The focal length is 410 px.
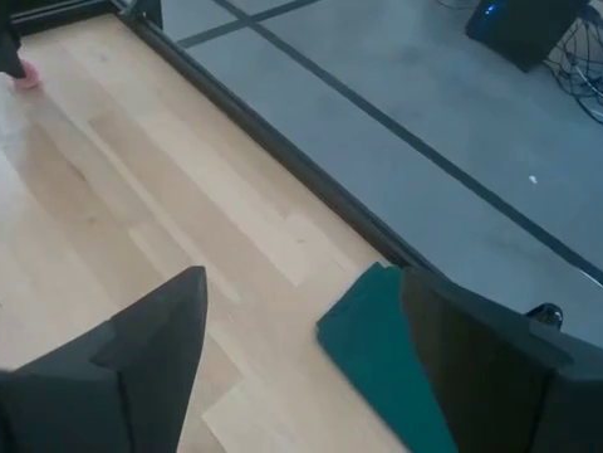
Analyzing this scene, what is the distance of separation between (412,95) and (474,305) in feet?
7.330

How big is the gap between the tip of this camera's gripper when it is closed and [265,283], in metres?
0.292

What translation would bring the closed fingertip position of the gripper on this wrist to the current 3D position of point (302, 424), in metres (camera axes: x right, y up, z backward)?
(-0.001, -0.142, -0.224)

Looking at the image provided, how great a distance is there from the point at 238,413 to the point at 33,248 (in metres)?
0.240

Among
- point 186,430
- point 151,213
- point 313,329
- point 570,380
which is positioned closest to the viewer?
point 570,380

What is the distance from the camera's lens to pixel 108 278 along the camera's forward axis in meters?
0.363

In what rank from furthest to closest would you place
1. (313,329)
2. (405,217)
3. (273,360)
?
(405,217)
(313,329)
(273,360)

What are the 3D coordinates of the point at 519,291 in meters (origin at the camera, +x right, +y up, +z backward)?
(0.787, -0.235, -1.554)

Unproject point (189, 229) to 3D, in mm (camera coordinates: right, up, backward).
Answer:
(-116, -3, -412)

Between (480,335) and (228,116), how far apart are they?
48.4 centimetres

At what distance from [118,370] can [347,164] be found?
5.705 feet

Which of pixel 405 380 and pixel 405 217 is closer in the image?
pixel 405 380

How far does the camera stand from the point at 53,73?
0.498 m

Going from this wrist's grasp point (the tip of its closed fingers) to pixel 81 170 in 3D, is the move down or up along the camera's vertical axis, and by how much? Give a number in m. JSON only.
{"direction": "up", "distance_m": 0.079}

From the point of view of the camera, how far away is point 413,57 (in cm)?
236.6

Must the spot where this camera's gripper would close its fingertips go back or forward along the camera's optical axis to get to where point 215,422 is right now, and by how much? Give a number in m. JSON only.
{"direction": "forward", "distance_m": 0.209}

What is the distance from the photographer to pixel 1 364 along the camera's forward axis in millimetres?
303

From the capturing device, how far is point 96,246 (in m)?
0.378

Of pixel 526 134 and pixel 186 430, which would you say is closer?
pixel 186 430

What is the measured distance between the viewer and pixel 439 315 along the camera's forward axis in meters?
0.087

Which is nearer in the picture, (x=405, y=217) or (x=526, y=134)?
(x=405, y=217)

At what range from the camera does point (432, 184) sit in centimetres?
178.4

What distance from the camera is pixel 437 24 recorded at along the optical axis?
8.697 ft

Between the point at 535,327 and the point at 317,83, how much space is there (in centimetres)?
210.4

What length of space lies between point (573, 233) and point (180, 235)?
6.031 feet

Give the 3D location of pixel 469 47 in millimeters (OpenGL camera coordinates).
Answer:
(1000, 1076, -2539)

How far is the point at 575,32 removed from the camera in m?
2.458
